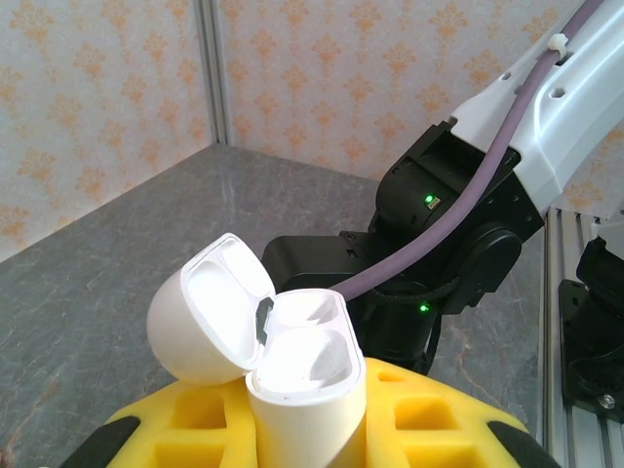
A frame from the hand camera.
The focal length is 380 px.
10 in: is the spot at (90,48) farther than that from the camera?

yes

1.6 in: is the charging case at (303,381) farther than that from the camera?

yes

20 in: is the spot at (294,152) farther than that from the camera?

yes

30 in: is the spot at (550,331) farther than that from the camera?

no

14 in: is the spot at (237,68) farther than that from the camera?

yes

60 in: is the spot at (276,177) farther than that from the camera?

no

